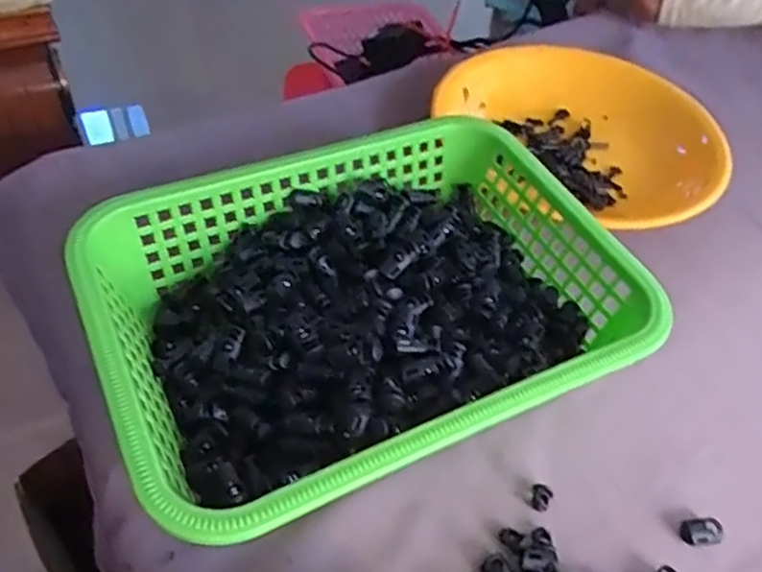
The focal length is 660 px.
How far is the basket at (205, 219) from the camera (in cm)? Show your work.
Edges: (120, 457), (667, 294)
Actual size ≈ 34.6 cm
Size in pixels = √((667 − 120)² + (457 − 294)²) = 571 px
Distance from the camera = focal length × actual size / size in pixels = 660 × 34.6 / 571 = 40.0 cm
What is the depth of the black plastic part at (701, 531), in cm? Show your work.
Edges: (679, 533), (723, 529)
Actual size ≈ 2.5 cm
Size in pixels = √((723 − 679)² + (533 − 529)²) = 44 px
Distance from the camera = focal length × actual size / size in pixels = 660 × 2.5 / 44 = 37.5 cm
